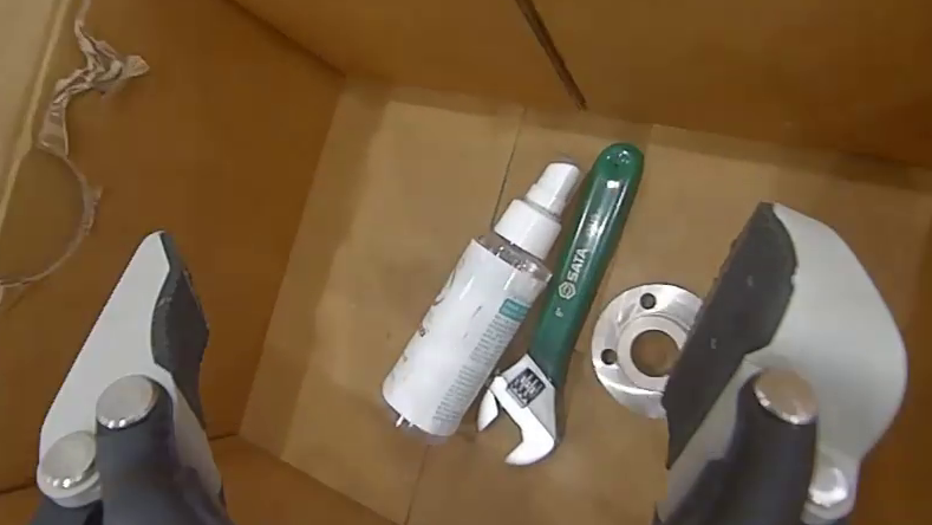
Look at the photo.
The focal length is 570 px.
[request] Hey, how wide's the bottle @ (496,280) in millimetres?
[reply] 37mm
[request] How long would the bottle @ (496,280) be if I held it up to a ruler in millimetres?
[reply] 137mm
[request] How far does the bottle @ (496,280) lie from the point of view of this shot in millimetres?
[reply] 246mm
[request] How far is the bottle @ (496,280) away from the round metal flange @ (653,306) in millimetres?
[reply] 68mm
